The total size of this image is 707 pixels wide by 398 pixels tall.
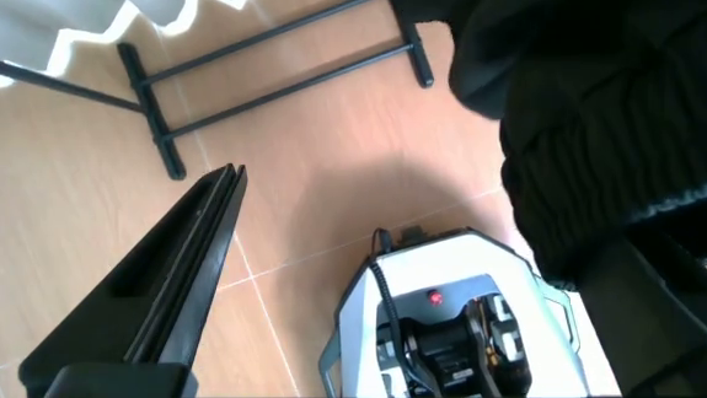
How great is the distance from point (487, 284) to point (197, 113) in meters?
0.909

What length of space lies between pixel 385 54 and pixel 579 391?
0.965 meters

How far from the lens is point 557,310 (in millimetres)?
956

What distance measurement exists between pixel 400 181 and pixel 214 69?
62.2 cm

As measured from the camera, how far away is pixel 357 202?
117.7cm

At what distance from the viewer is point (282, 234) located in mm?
1188

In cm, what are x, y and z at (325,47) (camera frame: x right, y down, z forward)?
(-8.1, -43.4, 113.5)

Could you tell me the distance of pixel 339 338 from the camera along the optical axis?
96.5 cm

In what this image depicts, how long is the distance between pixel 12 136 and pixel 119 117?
1.050 feet

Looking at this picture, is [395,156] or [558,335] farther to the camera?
[395,156]

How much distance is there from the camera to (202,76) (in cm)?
114.6

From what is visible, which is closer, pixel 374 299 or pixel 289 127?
pixel 374 299

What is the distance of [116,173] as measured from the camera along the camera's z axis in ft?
3.851

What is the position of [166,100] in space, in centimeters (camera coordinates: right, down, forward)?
(-53.8, -28.6, 115.3)

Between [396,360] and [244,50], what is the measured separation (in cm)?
92.1

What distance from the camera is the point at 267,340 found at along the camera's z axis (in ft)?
3.994

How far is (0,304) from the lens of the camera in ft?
3.963

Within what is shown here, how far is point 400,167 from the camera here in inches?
45.92

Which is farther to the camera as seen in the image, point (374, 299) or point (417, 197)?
point (417, 197)

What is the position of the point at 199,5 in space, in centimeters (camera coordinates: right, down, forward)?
(-43.6, -55.0, 112.6)

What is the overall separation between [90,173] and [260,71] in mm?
581
